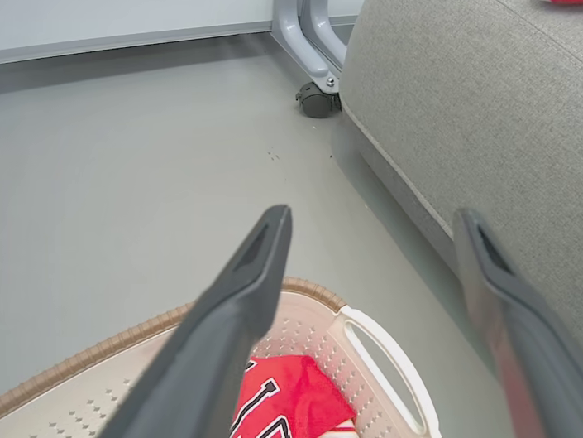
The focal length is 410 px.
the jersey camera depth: 32.1 cm
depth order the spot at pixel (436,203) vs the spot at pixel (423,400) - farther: the spot at pixel (436,203)
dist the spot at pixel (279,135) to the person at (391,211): not in view
